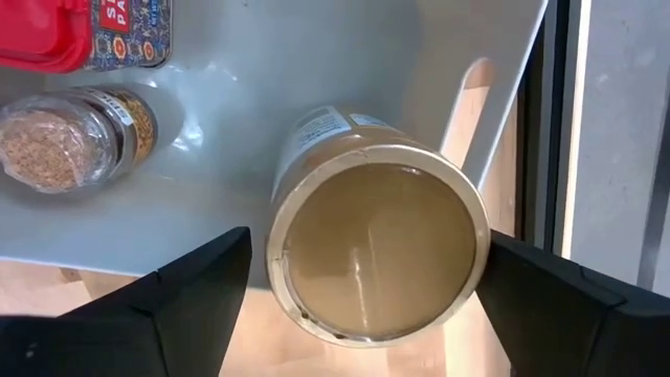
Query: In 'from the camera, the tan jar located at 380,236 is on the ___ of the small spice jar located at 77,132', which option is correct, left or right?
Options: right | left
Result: right
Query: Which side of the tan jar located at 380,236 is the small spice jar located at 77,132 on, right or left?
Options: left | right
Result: left
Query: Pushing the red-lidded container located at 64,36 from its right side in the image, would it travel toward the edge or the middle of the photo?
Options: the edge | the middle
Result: the edge
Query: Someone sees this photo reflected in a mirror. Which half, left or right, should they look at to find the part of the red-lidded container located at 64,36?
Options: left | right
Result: right
